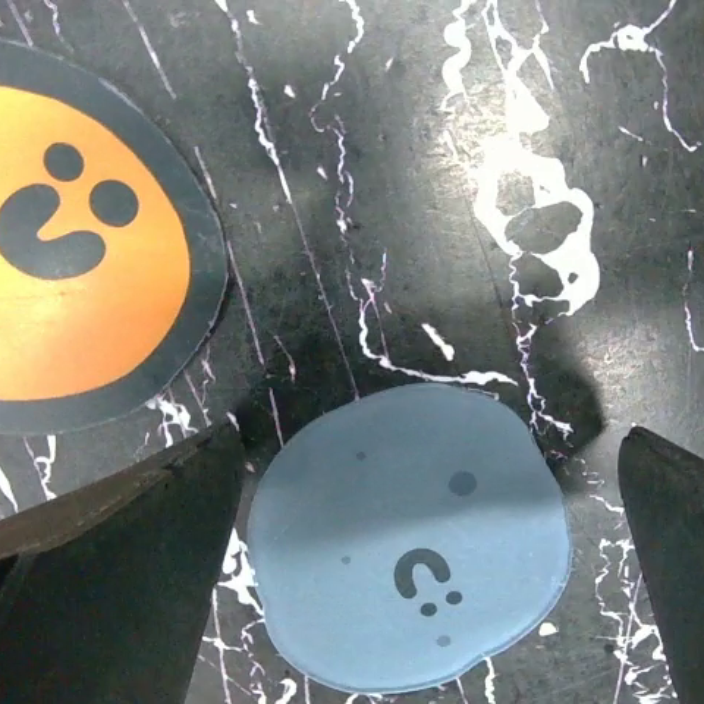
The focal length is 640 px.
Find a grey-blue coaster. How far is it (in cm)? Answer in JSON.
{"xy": [409, 541], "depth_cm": 16.3}
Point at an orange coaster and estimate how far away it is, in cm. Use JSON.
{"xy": [28, 257], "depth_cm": 13.4}
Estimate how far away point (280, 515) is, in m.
0.16
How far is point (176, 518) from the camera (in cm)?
11.1
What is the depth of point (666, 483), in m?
0.12
